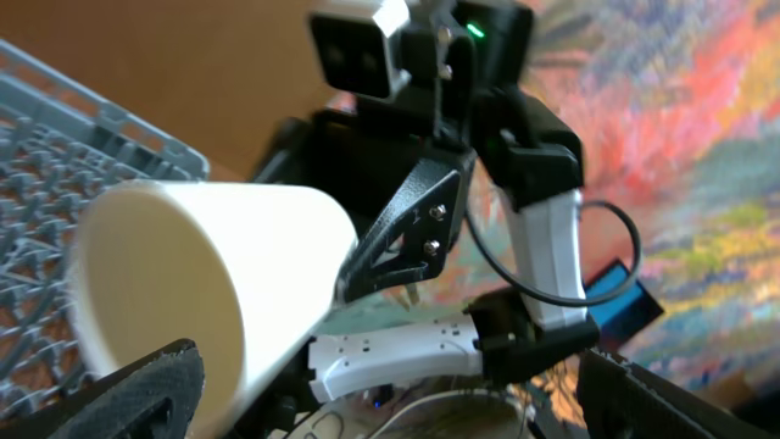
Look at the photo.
> fingertips to the cup at (207, 260) under 34 millimetres?
No.
